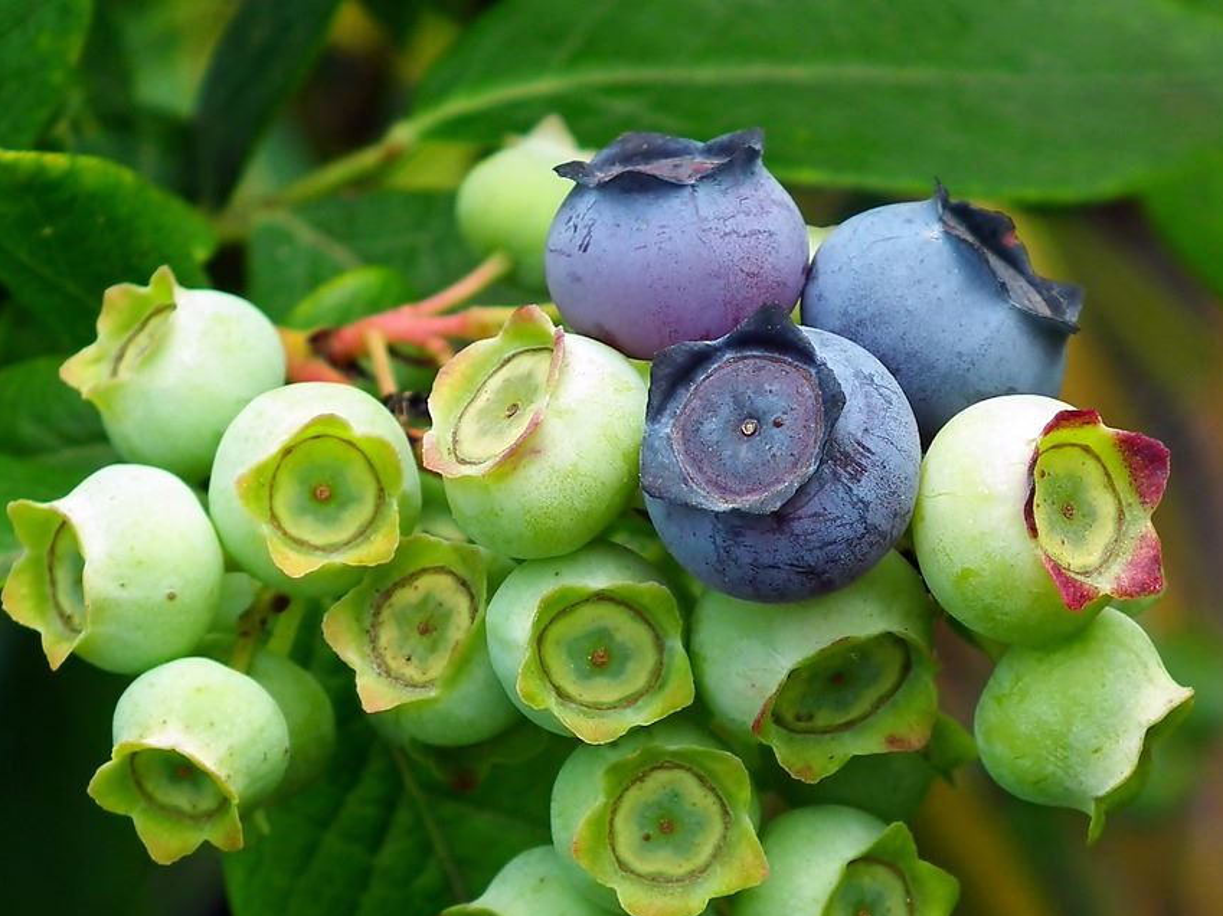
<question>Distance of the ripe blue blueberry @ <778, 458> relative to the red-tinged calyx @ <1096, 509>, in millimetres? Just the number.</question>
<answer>18</answer>
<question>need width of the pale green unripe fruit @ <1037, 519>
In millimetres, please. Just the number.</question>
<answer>13</answer>
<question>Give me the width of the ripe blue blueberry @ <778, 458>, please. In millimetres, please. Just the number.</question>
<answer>15</answer>
